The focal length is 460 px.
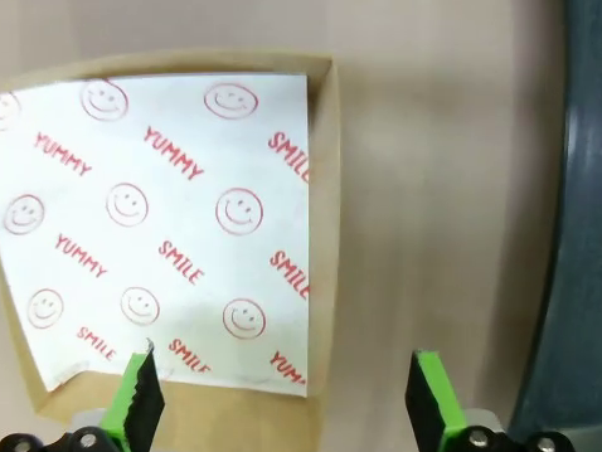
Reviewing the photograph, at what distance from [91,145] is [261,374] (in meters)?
0.116

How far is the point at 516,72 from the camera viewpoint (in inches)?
5.85

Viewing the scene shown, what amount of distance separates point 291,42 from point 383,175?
58 millimetres

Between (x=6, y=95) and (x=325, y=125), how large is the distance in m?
0.117

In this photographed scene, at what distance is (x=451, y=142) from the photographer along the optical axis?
15.8 cm

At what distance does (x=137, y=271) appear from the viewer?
0.179 metres

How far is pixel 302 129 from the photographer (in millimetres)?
158

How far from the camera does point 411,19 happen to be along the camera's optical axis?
14.8 centimetres

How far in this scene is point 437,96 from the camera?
15.4 centimetres

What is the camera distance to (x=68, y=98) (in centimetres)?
14.2

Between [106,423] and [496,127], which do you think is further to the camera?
[496,127]

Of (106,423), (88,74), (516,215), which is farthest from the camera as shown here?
(516,215)

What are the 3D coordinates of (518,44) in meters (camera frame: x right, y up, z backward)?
(0.080, 0.066, -0.146)

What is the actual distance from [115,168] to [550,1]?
0.177 m

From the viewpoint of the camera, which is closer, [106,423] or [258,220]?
[106,423]

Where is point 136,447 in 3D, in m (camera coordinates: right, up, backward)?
(-0.041, -0.056, -0.101)

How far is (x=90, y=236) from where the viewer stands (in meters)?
0.170
